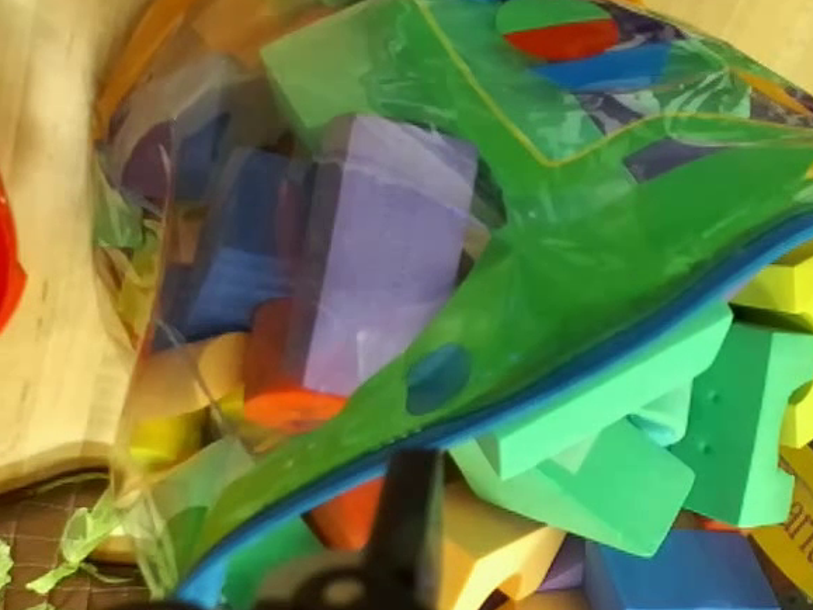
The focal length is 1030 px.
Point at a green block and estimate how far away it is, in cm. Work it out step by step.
Location: (764, 366)
Opposite edges: (723, 520), (759, 327)
Span in the image = sqrt((759 - 723)^2 + (520 - 327)^2) = 196 px
True span ≈ 7.8 cm
Depth = focal length * true span / span in the image = 1030 * 7.8 / 196 = 41.0 cm
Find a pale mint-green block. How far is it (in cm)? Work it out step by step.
Location: (683, 356)
Opposite edges: (492, 465), (728, 328)
Span in the image = sqrt((728 - 492)^2 + (465 - 328)^2) = 273 px
True span ≈ 7.8 cm
Depth = focal length * true span / span in the image = 1030 * 7.8 / 273 = 29.4 cm
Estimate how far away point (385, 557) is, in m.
0.123
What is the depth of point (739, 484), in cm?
40.3
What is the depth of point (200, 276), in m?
0.324
